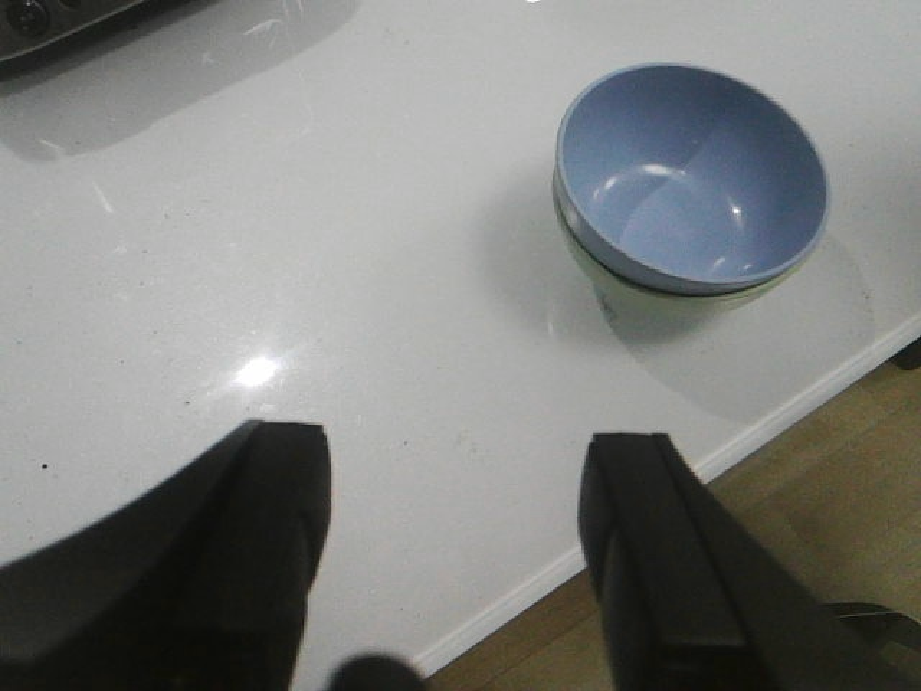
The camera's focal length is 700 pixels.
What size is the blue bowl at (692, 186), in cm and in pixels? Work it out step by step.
Physical span ≈ 13.2 cm
Opposite edges: (554, 179), (825, 179)
Apparent span = 825 − 554 = 271 px
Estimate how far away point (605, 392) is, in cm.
36.6
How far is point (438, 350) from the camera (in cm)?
38.6
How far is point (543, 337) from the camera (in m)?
0.384
